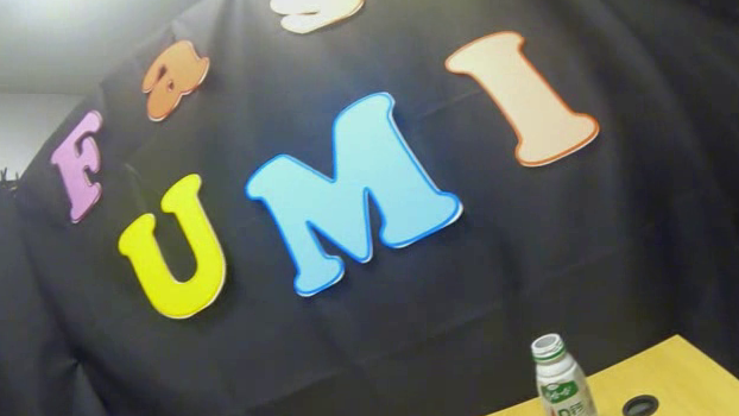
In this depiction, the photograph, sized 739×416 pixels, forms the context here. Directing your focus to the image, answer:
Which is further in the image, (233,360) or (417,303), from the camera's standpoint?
(233,360)

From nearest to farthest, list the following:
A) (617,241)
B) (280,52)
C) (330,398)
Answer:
(617,241)
(330,398)
(280,52)

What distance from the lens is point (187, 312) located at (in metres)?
0.76

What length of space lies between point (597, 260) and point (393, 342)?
395 mm

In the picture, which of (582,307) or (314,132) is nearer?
(582,307)

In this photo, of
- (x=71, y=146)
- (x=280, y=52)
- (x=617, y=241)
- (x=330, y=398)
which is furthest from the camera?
(x=71, y=146)

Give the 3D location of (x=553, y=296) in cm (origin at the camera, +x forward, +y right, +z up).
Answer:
(58.3, 30.7, -15.4)

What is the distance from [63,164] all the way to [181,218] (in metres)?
0.59

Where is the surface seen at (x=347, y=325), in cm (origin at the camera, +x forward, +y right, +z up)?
(67.1, -4.1, -24.0)

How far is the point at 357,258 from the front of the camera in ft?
2.24

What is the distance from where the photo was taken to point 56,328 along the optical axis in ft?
2.79

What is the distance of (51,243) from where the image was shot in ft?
2.98

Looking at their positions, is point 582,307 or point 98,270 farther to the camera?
point 98,270

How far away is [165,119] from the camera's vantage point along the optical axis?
32.88 inches

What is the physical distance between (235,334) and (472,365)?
0.48 metres

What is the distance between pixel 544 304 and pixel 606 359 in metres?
0.17

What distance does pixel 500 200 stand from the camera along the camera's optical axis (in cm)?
62.7

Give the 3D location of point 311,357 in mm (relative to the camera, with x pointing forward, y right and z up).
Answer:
(681, -113, -320)

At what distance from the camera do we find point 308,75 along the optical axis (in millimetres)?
751

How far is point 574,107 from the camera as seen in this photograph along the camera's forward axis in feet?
2.00

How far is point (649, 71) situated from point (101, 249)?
1315 mm

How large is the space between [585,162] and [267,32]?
2.355 ft

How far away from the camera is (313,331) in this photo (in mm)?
687
